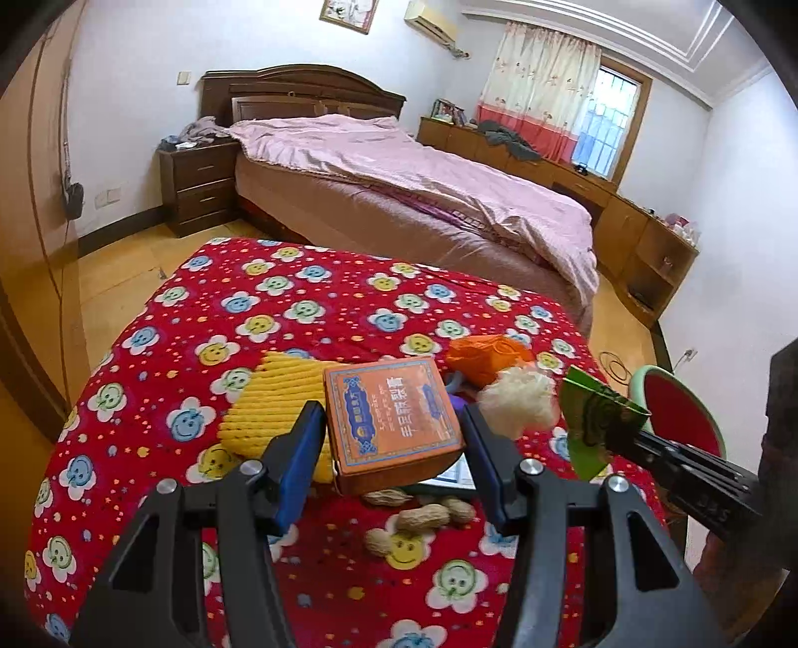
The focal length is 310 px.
Before I do anything, I need to know how wide the small orange cardboard box is. A rough figure will do. Answer: Approximately 5cm.
Order the orange bag and the small orange cardboard box by distance to the camera: which is closest? Answer: The small orange cardboard box.
